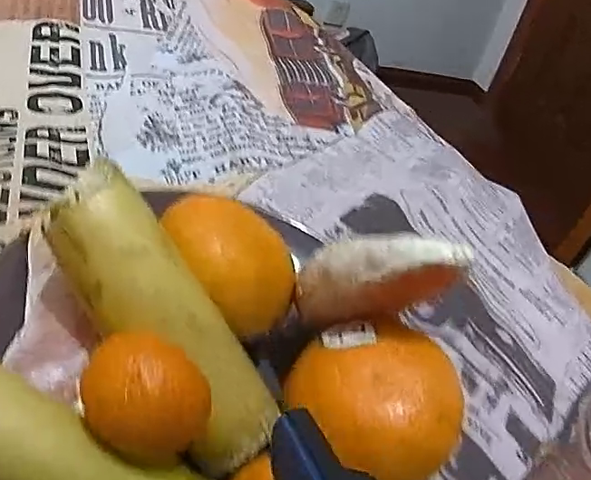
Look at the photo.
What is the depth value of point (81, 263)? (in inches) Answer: 6.4
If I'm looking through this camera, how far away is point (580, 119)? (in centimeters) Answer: 193.1
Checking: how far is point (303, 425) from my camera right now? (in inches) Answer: 4.4
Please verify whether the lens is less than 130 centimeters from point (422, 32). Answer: No
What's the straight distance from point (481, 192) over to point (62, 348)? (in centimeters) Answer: 35.2
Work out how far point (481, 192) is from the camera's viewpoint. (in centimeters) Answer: 43.3
